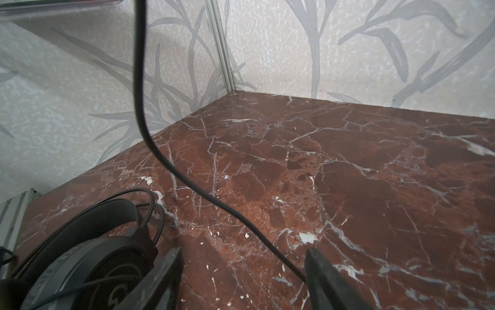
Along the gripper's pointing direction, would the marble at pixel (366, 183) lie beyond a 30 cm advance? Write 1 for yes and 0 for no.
0

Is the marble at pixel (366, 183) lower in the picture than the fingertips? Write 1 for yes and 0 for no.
0

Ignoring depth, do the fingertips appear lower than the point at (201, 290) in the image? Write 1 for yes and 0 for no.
0

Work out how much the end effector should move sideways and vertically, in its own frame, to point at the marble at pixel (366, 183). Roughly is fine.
0.19 m to the right, then 0.06 m down

